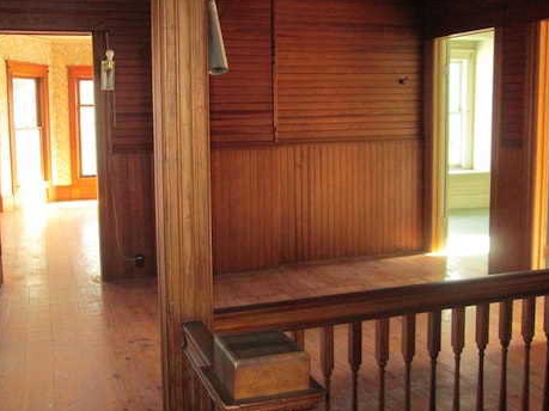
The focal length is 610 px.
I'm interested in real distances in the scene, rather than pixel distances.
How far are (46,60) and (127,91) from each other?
535cm

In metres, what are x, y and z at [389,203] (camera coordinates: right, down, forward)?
(1.18, -0.02, 6.35)

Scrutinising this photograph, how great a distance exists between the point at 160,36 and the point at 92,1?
12.1 feet

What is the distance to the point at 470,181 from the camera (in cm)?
934

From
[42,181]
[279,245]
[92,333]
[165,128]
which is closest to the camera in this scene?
[165,128]

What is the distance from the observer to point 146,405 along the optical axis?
10.3 feet

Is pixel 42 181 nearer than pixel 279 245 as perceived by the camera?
No

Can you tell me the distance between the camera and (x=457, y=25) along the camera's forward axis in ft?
18.8

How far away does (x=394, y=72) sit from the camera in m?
6.18

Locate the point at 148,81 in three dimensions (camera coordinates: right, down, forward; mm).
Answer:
(-1112, -1097, 5310)

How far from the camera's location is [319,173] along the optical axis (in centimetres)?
601

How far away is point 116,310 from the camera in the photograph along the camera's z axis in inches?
183

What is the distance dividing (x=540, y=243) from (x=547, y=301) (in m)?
2.98

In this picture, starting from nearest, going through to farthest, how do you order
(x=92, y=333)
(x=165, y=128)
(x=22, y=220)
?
(x=165, y=128) < (x=92, y=333) < (x=22, y=220)

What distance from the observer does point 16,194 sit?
9.26m

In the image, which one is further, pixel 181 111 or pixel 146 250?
pixel 146 250

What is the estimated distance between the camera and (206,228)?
1.99m

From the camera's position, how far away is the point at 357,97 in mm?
6065

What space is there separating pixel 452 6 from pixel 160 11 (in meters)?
4.60

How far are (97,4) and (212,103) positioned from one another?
131 cm

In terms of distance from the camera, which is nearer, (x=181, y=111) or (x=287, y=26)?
(x=181, y=111)

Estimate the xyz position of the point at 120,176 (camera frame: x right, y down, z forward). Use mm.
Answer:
(-1382, -263, 5389)

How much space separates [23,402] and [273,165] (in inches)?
127
